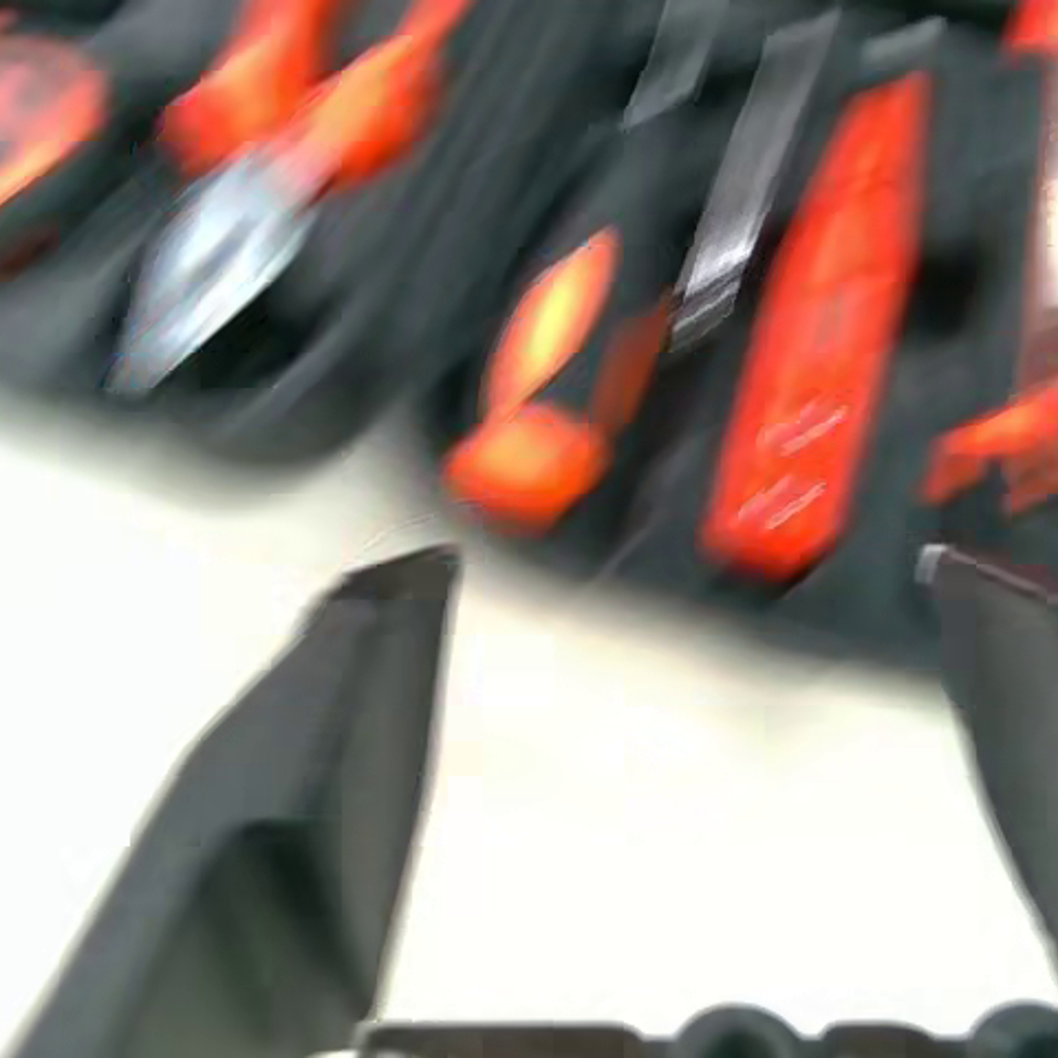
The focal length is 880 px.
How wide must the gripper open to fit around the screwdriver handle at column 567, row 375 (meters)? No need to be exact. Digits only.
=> 0.03
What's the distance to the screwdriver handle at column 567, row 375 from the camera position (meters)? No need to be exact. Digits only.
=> 0.14
